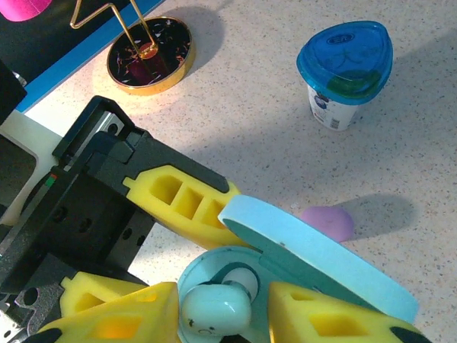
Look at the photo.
From the camera's view, to sweep the blue-lidded cup away from the gripper, do you sweep to the left?
=> No.
Turning the camera which way, right or left, would fail to move the blue-lidded cup toward the centre of the frame?
=> Left.
If you pan a magnifier downward starting at the photo's top edge, which of the lilac earbud at column 327, row 222 or the blue-lidded cup does it pass over first?
=> The blue-lidded cup.
Printing this photo line by line beginning at the top, would the blue-lidded cup start printing earlier than the lilac earbud at column 327, row 222?
=> Yes.
